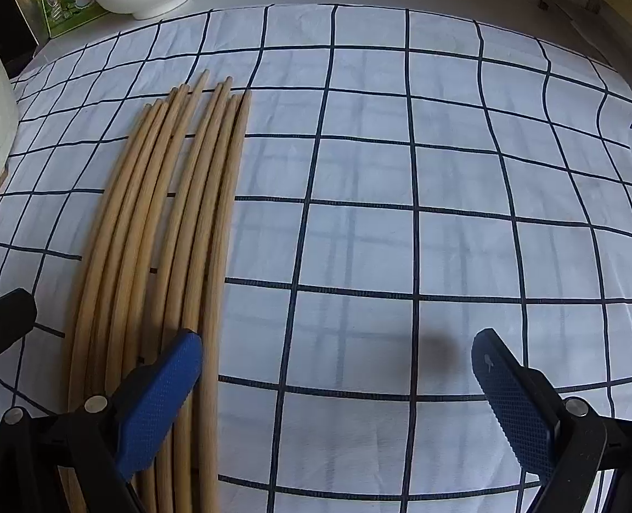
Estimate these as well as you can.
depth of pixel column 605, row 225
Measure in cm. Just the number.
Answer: 12.9
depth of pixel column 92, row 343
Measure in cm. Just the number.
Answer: 12.0
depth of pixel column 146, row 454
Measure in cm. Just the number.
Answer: 6.9
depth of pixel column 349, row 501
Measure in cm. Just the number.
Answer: 9.6
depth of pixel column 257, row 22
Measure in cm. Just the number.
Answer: 18.7
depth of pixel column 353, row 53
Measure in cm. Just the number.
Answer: 18.3
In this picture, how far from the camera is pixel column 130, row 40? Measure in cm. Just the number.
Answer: 20.6
